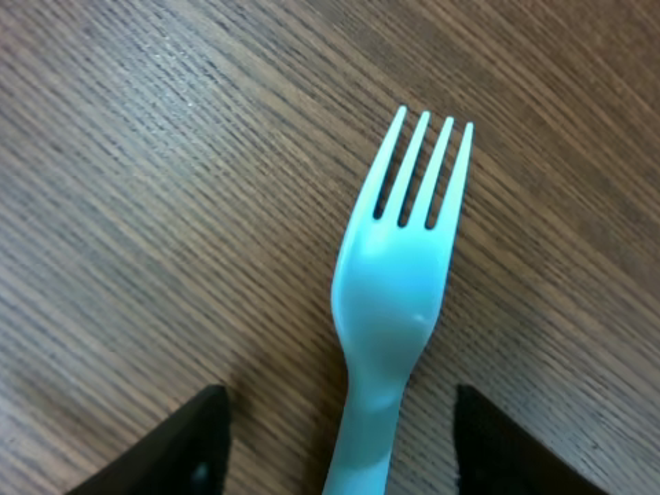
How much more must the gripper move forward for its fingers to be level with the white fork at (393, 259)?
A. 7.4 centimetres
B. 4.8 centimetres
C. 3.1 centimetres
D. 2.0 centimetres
D. 2.0 centimetres
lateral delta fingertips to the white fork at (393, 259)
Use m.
0.012 metres right
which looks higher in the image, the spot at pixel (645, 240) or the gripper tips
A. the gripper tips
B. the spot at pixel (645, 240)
B. the spot at pixel (645, 240)
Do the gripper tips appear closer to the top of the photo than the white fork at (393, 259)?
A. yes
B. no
B. no
